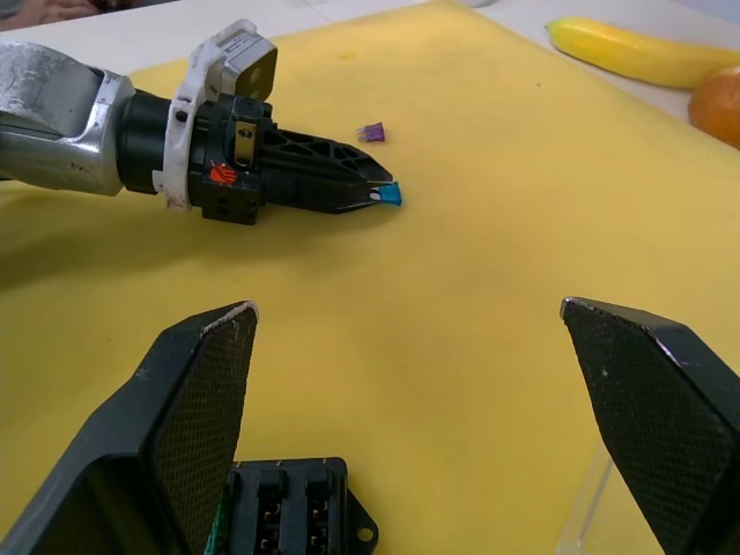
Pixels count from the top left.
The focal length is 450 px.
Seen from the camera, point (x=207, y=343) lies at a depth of 73mm.
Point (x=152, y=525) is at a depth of 60mm.
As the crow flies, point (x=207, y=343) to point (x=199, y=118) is 181mm.
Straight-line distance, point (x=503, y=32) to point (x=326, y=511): 479mm.
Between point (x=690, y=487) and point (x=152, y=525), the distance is 75mm.
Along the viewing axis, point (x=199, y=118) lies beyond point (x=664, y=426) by 151mm.
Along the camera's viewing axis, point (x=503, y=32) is 464mm out.
